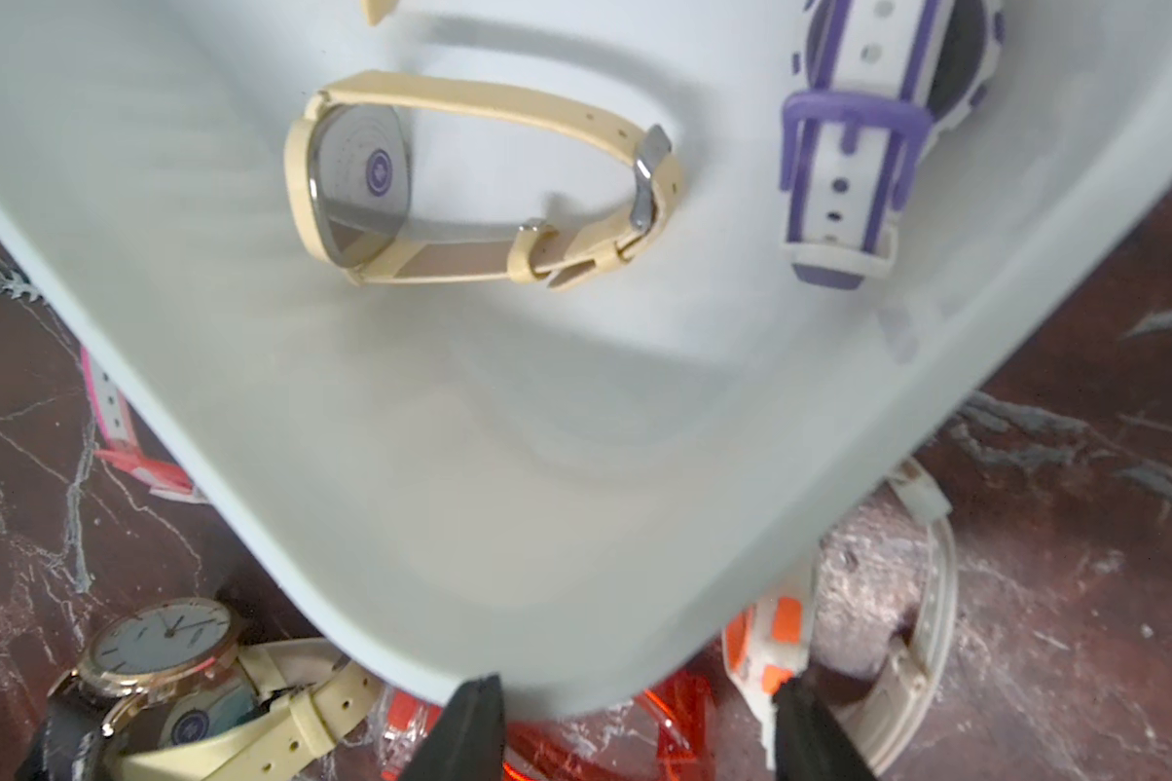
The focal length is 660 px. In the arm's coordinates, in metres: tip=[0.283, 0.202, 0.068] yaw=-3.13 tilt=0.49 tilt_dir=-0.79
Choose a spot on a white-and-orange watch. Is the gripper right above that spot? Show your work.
White-and-orange watch: at (775, 641)
Spot straight below the gripper: (634, 710)
Error right in the picture ≈ 0.017 m
Error up in the picture ≈ -0.001 m
Picture right, in the arm's axes = (cos(yaw), sin(yaw)) = (cos(-3.13), sin(-3.13)) = (-1.000, -0.012)
Picture up, in the arm's axes = (-sin(yaw), cos(yaw)) = (0.012, -1.000)
Move = error right · picture right + error up · picture up = 0.017 · (-1.000, -0.012) + (-0.001) · (0.012, -1.000) = (-0.017, 0.001) m
Target = tip + move = (0.283, 0.202) + (-0.017, 0.001) = (0.266, 0.203) m
Length of the move = √((-0.017)² + 0.001²) = 0.017 m
Lined up (within 0.02 m)? 0.017 < 0.02, so yes
